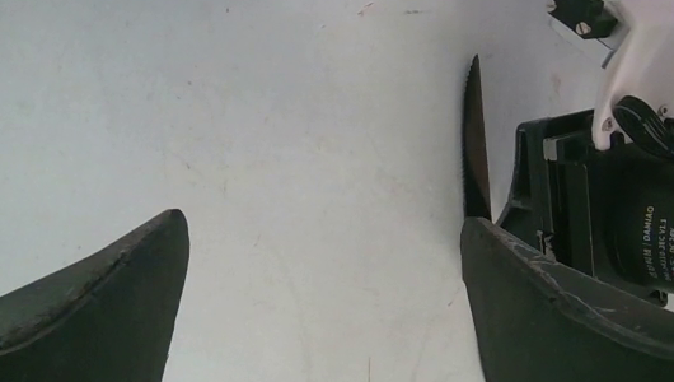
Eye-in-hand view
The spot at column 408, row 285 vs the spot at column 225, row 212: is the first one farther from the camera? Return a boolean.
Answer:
True
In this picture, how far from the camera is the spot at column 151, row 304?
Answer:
About 122 mm.
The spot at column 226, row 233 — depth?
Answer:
Around 255 mm.
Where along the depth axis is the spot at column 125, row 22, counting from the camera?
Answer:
Around 222 mm.
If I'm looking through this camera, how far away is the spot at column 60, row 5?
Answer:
The spot at column 60, row 5 sits about 209 mm away.
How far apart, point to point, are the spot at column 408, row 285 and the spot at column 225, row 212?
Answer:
Roughly 118 mm.
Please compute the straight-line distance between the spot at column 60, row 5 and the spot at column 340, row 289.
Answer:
About 185 mm, straight-line.
